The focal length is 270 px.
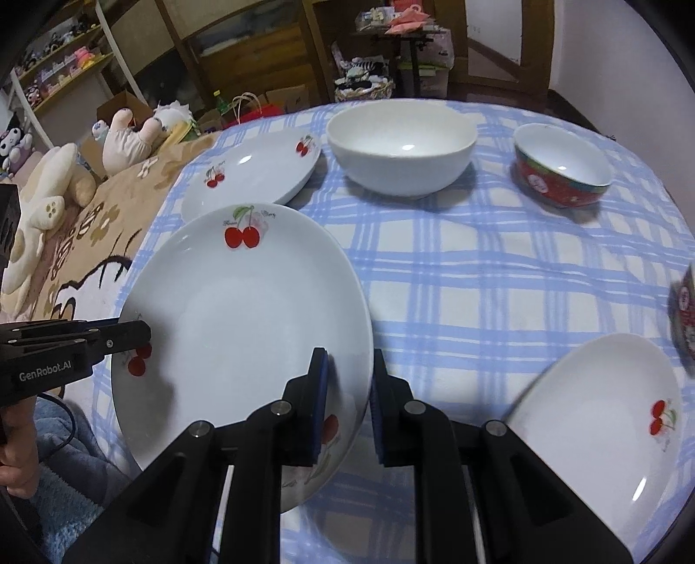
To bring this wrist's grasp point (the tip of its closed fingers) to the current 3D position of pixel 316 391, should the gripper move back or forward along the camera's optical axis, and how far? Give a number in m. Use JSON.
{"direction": "back", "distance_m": 0.039}

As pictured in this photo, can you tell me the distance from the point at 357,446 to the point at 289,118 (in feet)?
1.416

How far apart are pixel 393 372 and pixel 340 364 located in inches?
2.30

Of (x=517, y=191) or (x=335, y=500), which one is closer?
(x=335, y=500)

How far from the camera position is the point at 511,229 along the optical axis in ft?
0.602

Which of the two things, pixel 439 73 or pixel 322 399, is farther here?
pixel 439 73

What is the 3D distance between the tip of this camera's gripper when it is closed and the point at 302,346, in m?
0.028

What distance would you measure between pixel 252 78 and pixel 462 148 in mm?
1476

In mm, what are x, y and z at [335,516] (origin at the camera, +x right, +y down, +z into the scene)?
(-7, 142, 121)

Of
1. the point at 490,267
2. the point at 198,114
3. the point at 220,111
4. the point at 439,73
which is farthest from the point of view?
the point at 198,114

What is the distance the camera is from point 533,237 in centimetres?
17.4

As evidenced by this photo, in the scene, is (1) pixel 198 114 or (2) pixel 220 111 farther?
(1) pixel 198 114

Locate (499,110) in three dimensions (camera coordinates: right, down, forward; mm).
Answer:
(227, -263, 284)

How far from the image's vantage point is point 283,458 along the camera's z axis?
66 mm

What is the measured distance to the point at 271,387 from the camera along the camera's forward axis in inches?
5.45

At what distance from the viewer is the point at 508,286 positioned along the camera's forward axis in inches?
6.41

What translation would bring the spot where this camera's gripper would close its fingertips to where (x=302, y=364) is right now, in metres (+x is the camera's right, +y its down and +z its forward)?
(-0.024, 0.004, 0.007)

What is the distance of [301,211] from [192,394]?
7.42 inches

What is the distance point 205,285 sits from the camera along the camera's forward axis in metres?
0.175

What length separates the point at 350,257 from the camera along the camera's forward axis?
0.689 feet

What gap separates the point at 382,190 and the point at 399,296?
0.090 m

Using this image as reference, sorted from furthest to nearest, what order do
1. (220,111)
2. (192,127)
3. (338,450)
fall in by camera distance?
(220,111) > (192,127) > (338,450)

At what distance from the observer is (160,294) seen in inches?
6.53

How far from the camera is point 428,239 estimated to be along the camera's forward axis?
0.649 ft

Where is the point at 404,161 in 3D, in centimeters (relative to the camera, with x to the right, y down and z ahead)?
(4.1, -8.9, 17.0)

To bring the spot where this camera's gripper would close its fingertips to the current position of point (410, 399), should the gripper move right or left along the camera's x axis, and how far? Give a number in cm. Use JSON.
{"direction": "right", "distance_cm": 2.1}

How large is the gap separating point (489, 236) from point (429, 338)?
0.093 meters
